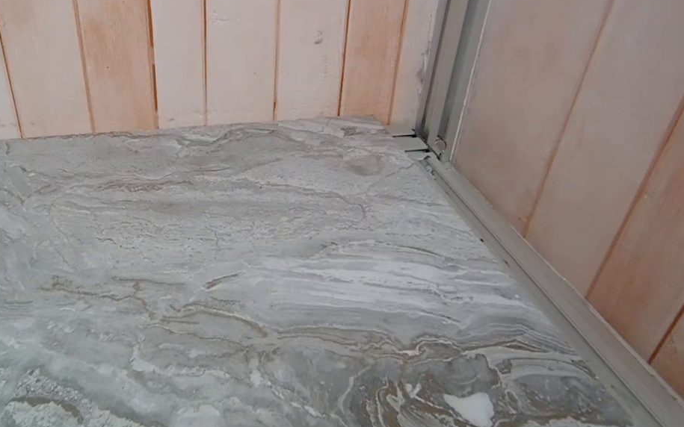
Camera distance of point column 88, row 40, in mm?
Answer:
The depth is 418 millimetres.
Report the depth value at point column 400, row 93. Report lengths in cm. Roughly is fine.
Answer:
Approximately 53 centimetres.
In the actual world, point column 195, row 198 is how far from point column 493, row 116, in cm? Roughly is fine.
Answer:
Roughly 28 centimetres.
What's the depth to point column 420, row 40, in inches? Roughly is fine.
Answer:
Approximately 20 inches.
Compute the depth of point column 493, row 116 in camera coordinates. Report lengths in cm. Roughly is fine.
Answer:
Around 49 centimetres.
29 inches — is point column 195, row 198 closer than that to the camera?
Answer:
Yes.
